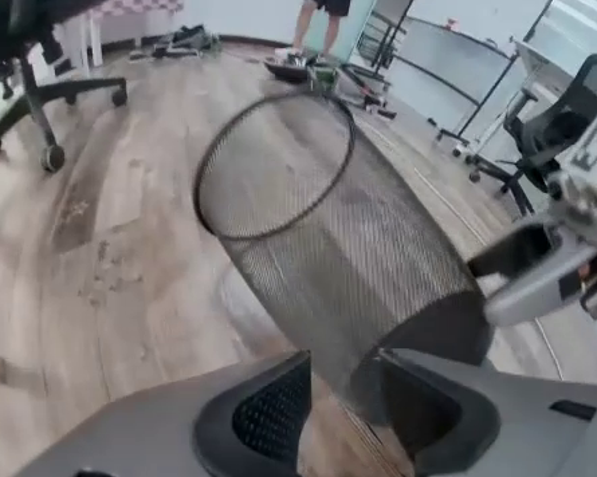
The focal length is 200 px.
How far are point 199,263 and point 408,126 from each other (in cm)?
142.6

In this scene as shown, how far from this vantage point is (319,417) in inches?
7.85

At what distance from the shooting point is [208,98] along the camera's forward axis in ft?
2.266

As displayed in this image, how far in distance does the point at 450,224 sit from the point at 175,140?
2.712 feet

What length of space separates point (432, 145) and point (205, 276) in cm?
138.2

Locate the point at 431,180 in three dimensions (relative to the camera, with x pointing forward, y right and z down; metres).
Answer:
(0.686, 0.520, -0.248)

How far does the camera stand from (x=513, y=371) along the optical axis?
0.241 meters

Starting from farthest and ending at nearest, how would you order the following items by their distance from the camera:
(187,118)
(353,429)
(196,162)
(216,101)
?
(216,101) → (187,118) → (196,162) → (353,429)

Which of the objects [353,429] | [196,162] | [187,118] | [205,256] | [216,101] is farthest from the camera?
[216,101]

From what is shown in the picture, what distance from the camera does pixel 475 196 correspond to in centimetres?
74.9

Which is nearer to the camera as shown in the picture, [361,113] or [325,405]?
[325,405]

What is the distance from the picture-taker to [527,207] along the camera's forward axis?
78.1 centimetres

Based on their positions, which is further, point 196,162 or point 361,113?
point 361,113

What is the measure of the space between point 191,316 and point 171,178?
292mm

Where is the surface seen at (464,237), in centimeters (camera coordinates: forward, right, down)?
(50.2, 51.9, -1.0)

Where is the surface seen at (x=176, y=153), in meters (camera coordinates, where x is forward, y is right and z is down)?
(0.454, -0.295, -0.200)

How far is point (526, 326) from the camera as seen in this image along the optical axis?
0.322m

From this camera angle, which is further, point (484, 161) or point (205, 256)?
point (484, 161)

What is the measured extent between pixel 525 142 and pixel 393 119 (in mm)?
787

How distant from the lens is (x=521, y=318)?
7.3 centimetres

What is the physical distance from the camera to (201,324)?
0.832 ft

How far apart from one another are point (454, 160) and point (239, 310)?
55.75 inches

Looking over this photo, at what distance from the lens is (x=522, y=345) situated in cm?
28.5
